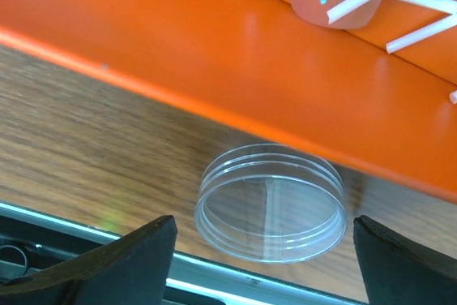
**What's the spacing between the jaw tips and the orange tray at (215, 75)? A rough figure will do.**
4 inches

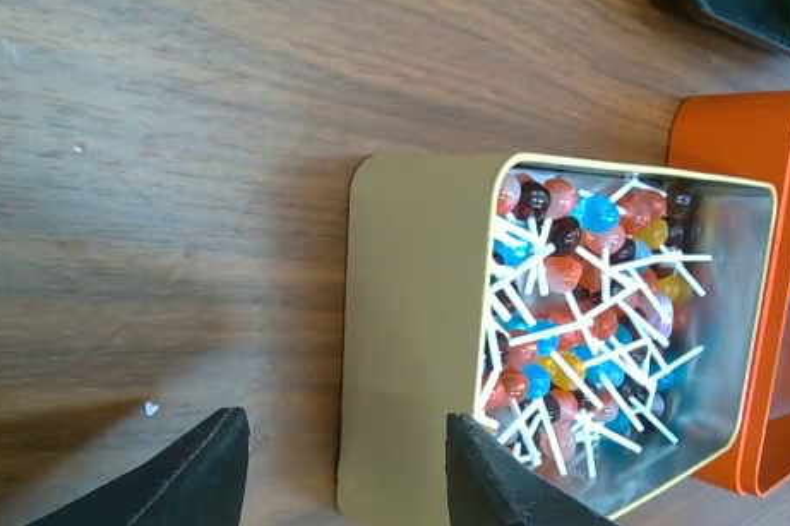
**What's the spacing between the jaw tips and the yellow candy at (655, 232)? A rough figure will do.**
7 inches

